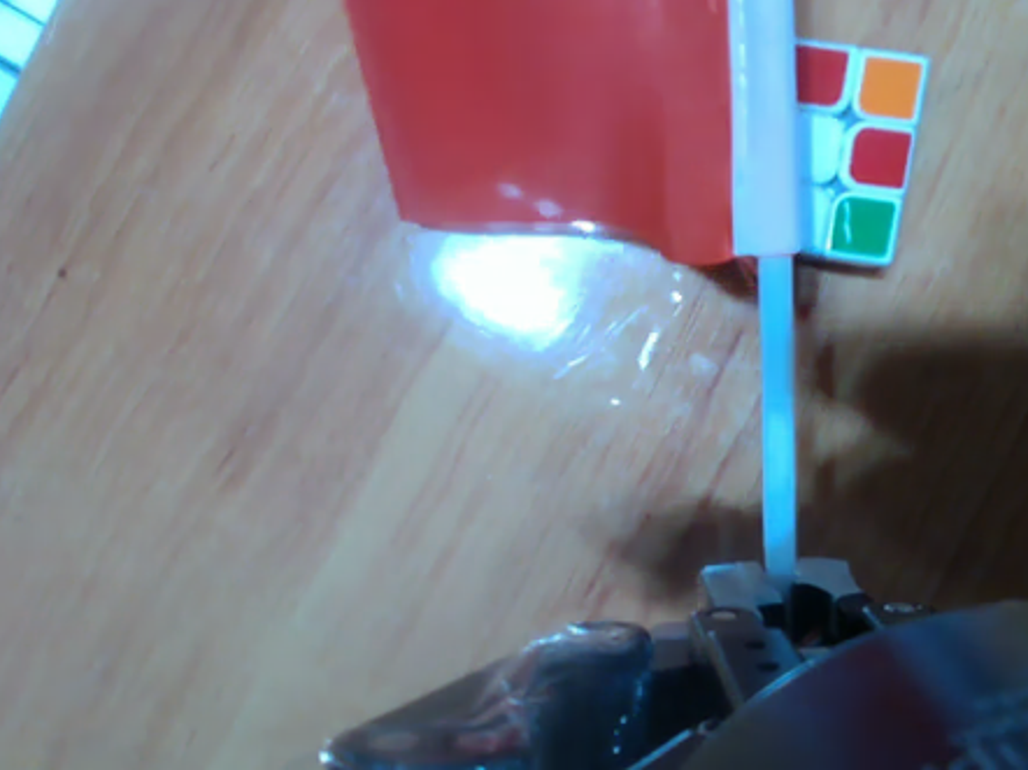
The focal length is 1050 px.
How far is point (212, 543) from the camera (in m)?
0.36
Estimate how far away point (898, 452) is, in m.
0.34
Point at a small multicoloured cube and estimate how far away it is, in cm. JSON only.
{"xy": [864, 84], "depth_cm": 27.7}
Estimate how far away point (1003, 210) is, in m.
0.33
